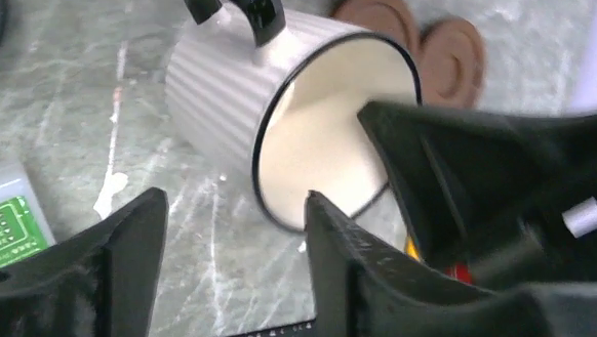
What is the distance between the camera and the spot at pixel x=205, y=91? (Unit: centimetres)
17.6
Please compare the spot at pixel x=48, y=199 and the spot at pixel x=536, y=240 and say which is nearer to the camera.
spot at pixel x=536, y=240
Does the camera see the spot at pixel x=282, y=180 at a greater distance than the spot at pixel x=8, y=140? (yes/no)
No
